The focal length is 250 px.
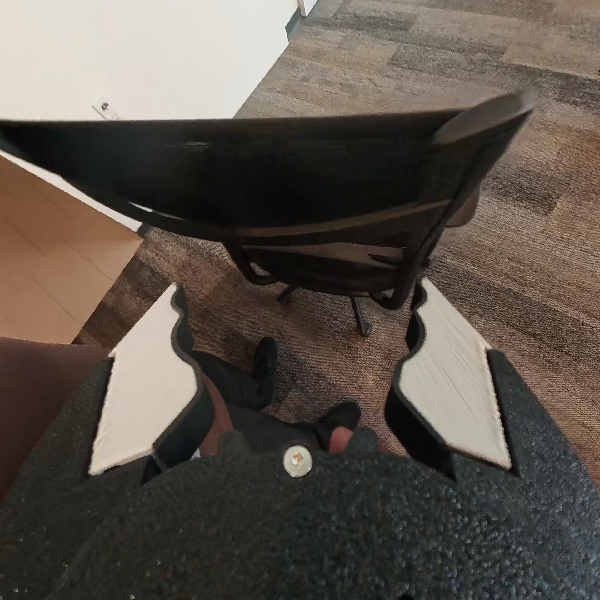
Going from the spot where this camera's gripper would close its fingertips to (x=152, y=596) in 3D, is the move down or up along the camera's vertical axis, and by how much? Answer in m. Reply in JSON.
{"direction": "down", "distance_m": 0.057}

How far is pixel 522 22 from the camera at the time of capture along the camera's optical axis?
3.999ft

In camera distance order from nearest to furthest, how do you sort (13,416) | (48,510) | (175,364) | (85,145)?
(48,510), (175,364), (13,416), (85,145)

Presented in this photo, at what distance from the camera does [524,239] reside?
101.0 cm

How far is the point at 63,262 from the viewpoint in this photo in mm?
1577

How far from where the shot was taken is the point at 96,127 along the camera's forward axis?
0.566ft

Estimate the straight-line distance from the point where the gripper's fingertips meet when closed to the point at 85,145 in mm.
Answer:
195

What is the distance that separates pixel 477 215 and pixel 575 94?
682mm

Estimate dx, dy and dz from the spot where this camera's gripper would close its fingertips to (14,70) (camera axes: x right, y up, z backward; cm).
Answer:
(-93.5, 73.7, -67.1)

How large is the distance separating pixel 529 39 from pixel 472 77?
29.6 cm

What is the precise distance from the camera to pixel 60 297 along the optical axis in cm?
151.7

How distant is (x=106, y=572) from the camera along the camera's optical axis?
38 mm

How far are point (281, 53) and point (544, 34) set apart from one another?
4.434 ft

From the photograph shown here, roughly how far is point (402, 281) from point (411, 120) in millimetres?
410

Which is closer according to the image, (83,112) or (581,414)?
(581,414)

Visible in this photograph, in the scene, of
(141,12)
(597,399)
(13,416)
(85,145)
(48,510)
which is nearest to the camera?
(48,510)

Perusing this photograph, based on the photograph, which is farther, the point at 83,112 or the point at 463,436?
the point at 83,112

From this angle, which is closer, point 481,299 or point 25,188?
point 481,299

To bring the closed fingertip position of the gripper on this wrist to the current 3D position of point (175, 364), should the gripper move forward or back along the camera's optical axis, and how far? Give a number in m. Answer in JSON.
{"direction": "back", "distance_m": 0.074}

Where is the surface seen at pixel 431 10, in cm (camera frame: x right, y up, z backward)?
(71.3, 156.7, -136.3)

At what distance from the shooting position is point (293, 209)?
0.216 metres

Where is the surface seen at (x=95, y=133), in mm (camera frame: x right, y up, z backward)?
(-145, 118, -178)

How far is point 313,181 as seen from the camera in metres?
0.182

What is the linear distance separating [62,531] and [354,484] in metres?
0.053

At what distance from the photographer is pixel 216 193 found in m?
0.218

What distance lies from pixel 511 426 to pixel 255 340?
116.3cm

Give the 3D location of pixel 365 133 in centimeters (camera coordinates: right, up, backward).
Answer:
(3.7, 9.4, -14.3)
